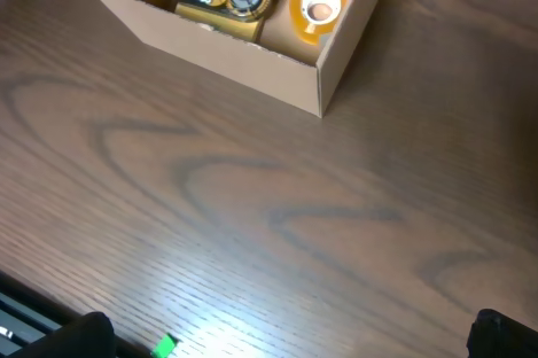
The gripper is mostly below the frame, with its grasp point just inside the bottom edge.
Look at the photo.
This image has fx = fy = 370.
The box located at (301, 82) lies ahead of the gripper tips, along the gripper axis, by 21.0cm.
